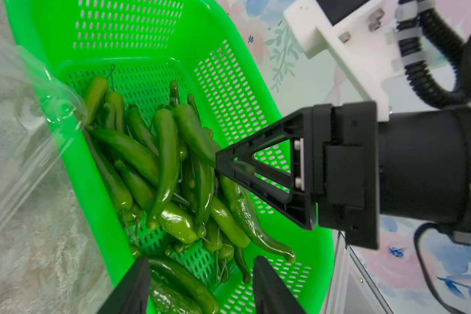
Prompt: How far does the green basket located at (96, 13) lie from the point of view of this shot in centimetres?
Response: 23.5 cm

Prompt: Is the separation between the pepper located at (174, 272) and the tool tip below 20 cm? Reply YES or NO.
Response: YES

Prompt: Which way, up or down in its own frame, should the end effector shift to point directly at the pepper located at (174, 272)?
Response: down

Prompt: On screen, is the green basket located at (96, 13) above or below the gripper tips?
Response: above

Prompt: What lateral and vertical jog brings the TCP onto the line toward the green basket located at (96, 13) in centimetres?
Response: 11.0 cm left; 8.8 cm up

